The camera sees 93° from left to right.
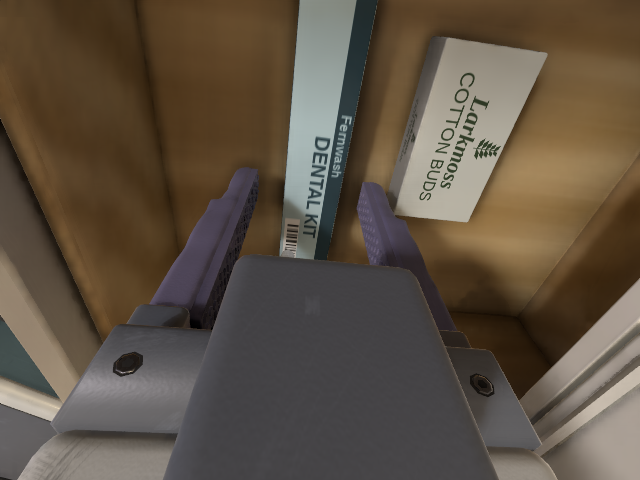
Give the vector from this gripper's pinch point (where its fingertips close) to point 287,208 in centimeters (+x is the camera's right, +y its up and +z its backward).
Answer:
(-1.2, -1.0, -0.2)

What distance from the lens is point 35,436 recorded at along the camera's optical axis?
333mm

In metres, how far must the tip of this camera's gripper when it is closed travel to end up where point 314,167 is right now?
0.015

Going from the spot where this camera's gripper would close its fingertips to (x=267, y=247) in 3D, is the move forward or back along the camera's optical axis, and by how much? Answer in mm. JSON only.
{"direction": "forward", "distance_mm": 45}

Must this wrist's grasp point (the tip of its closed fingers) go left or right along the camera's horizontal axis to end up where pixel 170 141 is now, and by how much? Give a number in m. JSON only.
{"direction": "left", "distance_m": 0.077}

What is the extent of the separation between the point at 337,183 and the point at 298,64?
2.26 inches

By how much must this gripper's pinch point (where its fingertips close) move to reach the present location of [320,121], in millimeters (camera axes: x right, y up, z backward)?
(6, 28, 25)

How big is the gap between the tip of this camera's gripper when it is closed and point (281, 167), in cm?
2.5

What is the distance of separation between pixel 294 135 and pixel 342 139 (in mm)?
23

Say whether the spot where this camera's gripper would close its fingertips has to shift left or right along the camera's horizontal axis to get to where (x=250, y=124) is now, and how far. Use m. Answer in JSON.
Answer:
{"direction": "left", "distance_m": 0.032}

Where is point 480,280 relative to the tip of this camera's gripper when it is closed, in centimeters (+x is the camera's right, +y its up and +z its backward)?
(12.8, -5.8, -6.6)

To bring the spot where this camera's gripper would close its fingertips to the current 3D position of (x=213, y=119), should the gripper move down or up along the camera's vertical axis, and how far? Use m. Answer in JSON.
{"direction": "up", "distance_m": 0.036}

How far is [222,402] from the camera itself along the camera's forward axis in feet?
0.100

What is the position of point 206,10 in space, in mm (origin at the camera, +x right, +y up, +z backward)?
(-50, 102, -135)

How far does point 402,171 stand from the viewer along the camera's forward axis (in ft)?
0.536

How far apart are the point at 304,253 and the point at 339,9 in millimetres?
120

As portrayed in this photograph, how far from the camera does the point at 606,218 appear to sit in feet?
0.624

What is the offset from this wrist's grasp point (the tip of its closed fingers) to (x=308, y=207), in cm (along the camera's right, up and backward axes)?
(-0.1, -1.0, -0.2)

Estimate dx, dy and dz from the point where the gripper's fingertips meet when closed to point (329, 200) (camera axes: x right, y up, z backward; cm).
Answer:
(1.1, -0.6, 0.1)

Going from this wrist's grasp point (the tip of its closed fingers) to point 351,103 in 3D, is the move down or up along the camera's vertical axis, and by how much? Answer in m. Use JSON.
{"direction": "up", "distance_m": 0.034}
